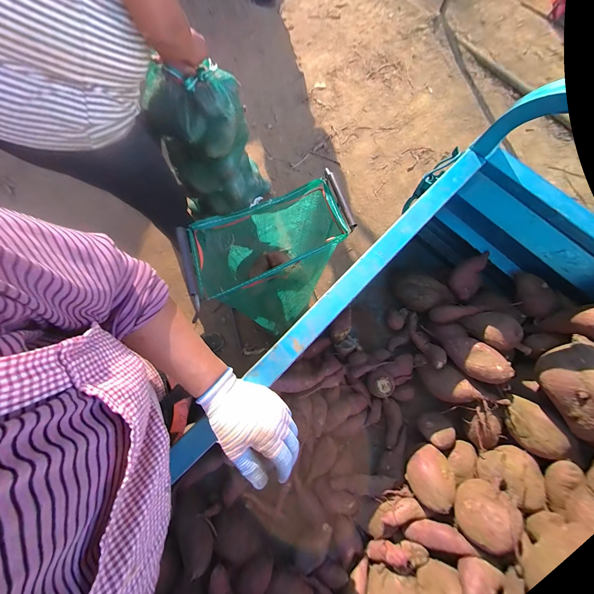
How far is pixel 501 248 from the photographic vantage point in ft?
1.936

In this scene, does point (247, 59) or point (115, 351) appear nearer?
point (115, 351)

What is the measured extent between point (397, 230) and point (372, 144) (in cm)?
133.1

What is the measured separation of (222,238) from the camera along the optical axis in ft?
4.285

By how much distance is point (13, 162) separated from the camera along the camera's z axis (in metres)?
1.429

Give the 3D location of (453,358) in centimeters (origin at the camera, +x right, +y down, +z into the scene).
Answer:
(34.2, 13.4, 56.8)

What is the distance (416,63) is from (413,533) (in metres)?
2.327

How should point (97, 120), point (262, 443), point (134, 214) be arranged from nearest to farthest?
point (262, 443) < point (97, 120) < point (134, 214)

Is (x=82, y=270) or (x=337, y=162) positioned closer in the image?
(x=82, y=270)

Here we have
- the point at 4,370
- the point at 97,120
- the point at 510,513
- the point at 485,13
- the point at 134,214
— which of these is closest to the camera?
the point at 4,370

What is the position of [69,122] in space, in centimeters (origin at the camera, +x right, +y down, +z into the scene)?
(-45.7, -35.1, 52.2)

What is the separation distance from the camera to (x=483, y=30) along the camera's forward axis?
175.9 cm

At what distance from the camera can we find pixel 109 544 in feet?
0.627

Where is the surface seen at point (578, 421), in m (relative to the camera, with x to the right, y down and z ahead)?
(0.495, 0.220, 0.457)

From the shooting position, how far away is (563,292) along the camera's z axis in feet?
1.731

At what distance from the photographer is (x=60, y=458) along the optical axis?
152 millimetres

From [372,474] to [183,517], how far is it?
410mm

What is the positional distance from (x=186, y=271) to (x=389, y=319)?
497 mm

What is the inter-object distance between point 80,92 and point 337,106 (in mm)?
1436

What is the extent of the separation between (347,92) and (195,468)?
1.983 meters

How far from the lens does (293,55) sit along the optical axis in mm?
1639

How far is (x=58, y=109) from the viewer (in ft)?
1.649
